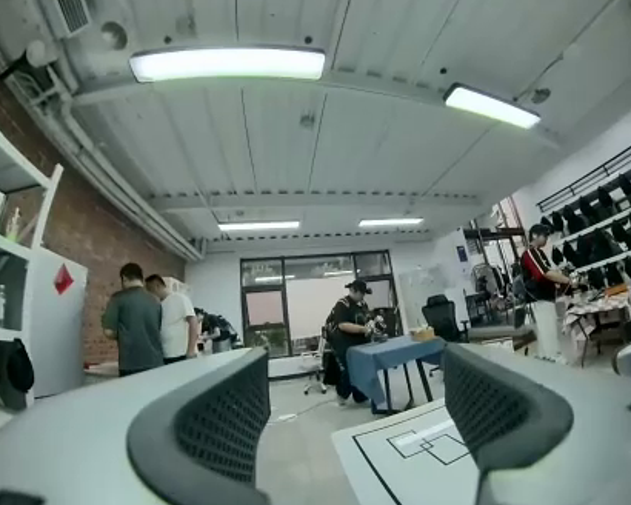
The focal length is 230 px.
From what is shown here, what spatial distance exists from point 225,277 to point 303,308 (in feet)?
5.651

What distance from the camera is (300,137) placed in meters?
2.325

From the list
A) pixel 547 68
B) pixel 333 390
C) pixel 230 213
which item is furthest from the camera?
pixel 230 213

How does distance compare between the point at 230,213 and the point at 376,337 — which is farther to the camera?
the point at 230,213

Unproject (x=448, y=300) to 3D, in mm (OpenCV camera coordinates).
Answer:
(2024, 789, 3182)

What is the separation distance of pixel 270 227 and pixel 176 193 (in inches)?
56.44

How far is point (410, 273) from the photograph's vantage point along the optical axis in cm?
495.5

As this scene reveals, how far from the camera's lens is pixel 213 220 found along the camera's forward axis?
3.978 meters

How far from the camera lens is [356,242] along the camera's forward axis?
524.8 centimetres

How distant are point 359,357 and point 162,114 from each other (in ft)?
9.580

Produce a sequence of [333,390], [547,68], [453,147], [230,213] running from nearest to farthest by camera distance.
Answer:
[547,68], [453,147], [333,390], [230,213]

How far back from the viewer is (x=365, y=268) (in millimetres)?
5135

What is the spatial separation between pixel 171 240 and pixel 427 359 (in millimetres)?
3988

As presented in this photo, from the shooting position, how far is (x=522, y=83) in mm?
1413

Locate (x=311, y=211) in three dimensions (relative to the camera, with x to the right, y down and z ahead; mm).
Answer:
(-76, -702, 3994)

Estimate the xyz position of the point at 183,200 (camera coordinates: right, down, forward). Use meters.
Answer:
(-1.903, -0.705, 3.176)

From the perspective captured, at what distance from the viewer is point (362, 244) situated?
5251mm

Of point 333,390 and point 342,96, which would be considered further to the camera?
point 333,390

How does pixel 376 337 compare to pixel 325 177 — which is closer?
pixel 376 337

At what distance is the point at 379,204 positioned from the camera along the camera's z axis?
360.7 centimetres

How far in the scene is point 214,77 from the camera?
1.355 metres

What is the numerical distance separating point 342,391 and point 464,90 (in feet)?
10.967

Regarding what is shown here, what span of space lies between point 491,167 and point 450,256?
2.711 meters
